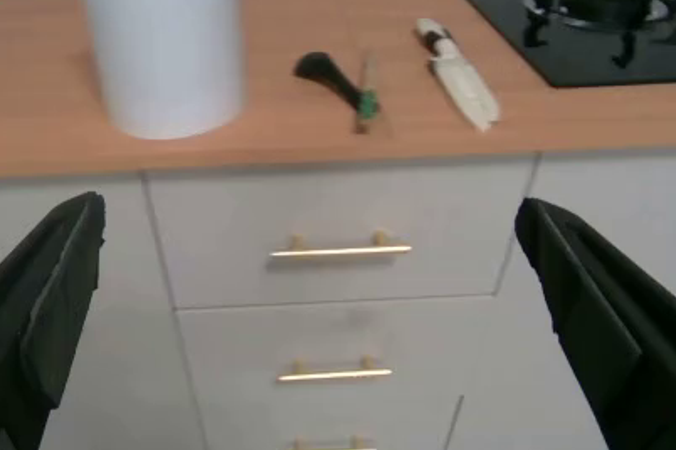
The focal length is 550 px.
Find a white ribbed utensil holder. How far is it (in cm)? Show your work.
Location: (158, 26)
Edges: (93, 33), (239, 24)
Size in the image = sqrt((239 - 93)^2 + (33 - 24)^2) = 146 px
Real size ≈ 11.6 cm
Distance = focal length * real size / size in the image = 550 * 11.6 / 146 = 43.7 cm
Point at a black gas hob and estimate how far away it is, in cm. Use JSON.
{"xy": [628, 9], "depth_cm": 61.4}
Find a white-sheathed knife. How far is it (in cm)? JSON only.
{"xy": [454, 74], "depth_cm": 52.1}
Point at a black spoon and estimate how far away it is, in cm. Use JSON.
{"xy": [325, 74], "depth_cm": 52.2}
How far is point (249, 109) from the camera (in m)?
0.491
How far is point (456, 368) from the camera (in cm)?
67.9
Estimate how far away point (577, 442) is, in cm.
81.4
